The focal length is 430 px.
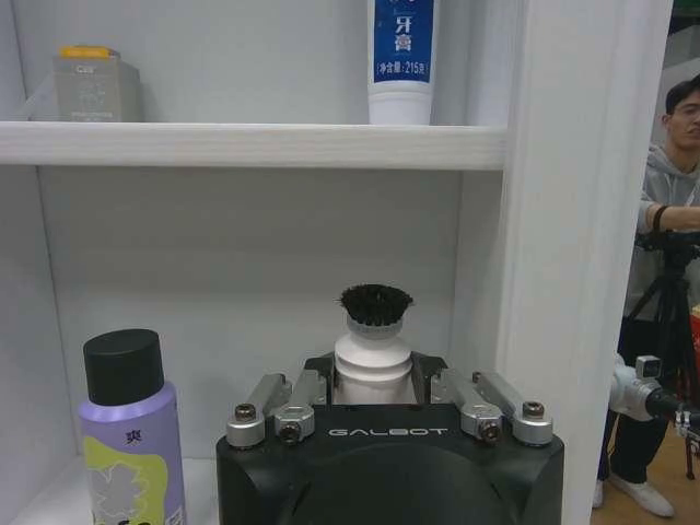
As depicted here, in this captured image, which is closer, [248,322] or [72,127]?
[72,127]

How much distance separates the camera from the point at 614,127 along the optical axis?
0.146 meters

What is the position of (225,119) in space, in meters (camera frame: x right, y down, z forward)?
(-0.075, -0.088, 0.255)

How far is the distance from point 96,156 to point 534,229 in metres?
0.175

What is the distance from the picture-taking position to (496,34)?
185 mm

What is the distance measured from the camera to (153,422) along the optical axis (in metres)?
0.206

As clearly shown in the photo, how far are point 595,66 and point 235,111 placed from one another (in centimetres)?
18.9

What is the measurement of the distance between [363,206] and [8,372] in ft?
0.745

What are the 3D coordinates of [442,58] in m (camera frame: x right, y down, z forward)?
(0.052, -0.119, 0.242)

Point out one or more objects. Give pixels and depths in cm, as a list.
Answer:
- purple bottle (129,438): 20.0 cm
- white bottle (373,361): 19.8 cm

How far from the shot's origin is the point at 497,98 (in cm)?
18.4

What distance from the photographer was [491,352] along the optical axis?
18.2 centimetres

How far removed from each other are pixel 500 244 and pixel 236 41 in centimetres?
18.9

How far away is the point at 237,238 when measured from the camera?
276mm

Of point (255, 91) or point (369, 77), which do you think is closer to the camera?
point (369, 77)

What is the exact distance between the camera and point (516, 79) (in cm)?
15.3

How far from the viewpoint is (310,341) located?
29.0 centimetres

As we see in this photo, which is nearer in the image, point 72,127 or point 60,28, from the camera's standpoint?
point 72,127
